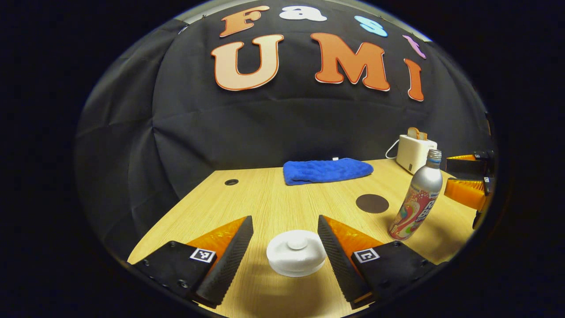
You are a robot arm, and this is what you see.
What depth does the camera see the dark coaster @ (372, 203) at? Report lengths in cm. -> 31cm
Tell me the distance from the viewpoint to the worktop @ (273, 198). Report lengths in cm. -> 42cm
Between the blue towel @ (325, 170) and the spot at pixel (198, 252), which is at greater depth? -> the blue towel @ (325, 170)
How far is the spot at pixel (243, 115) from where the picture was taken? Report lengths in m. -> 0.55m
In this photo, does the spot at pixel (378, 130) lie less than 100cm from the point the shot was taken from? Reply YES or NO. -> YES
